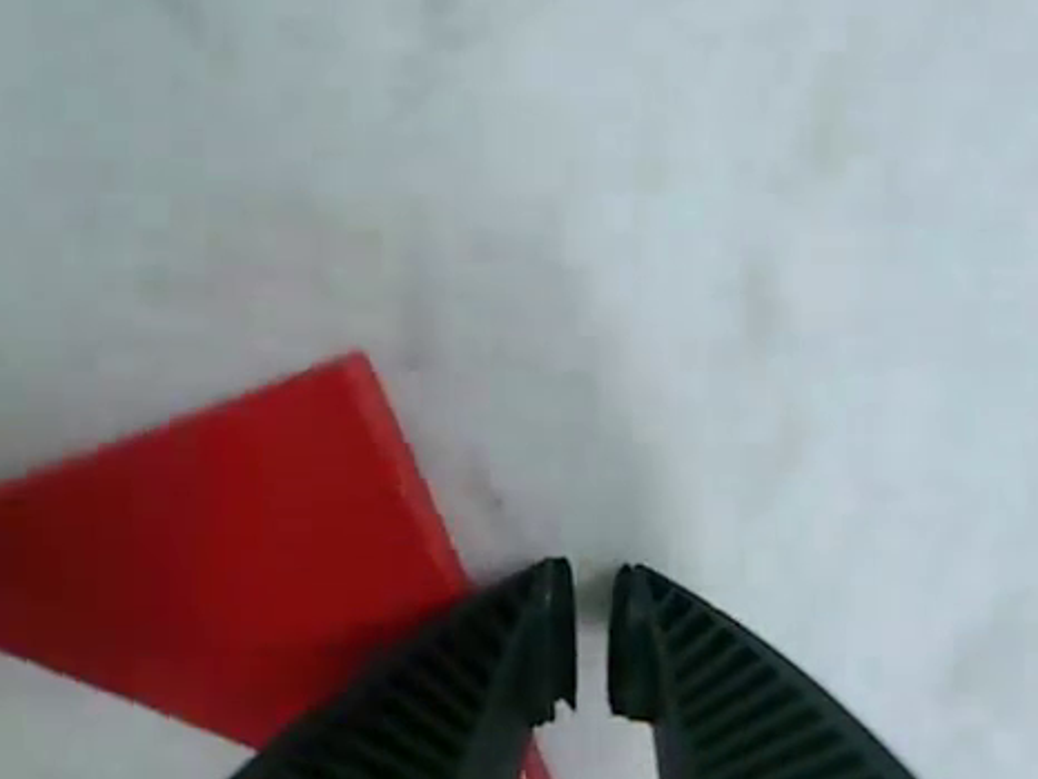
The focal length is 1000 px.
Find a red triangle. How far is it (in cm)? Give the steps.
Position in the image: (208, 566)
Edges: (121, 442), (232, 738)
Span in the image = sqrt((232 - 121)^2 + (738 - 442)^2) = 316 px
Real span ≈ 3.9 cm
Distance = focal length * real span / span in the image = 1000 * 3.9 / 316 = 12.3 cm
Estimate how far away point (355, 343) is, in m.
0.113
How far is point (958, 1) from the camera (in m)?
0.104
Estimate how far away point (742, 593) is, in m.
0.120
